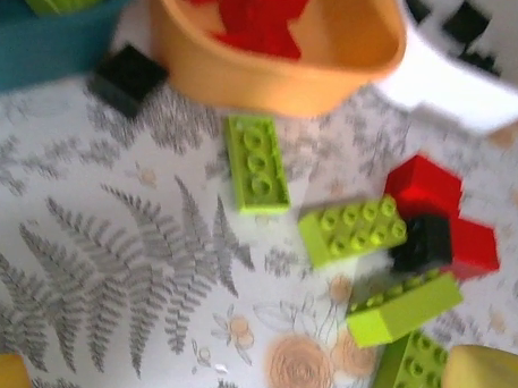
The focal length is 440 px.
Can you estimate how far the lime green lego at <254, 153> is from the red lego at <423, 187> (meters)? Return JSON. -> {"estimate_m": 0.113}
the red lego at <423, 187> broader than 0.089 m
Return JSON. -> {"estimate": false}
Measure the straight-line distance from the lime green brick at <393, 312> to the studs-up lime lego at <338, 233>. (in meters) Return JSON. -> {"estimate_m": 0.054}
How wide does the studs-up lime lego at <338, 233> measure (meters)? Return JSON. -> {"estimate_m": 0.031}
